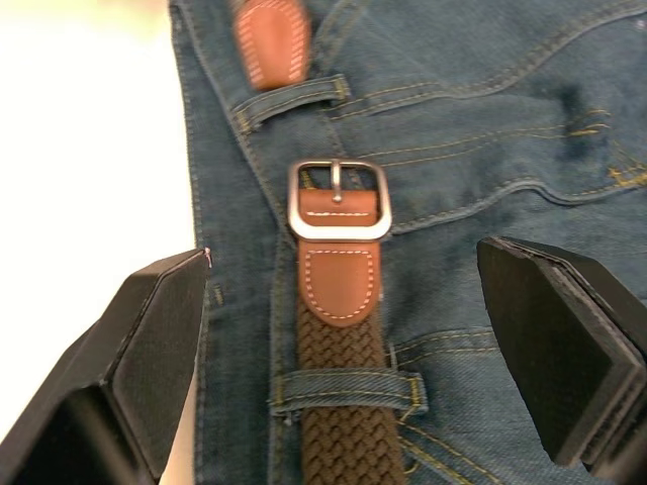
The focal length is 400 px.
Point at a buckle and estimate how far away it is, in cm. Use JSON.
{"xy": [306, 231], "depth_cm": 14.6}
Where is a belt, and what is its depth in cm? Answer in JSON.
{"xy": [349, 442], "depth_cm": 11.8}
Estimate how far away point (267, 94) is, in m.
0.18
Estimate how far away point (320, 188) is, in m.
0.16
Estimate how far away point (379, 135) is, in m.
0.19
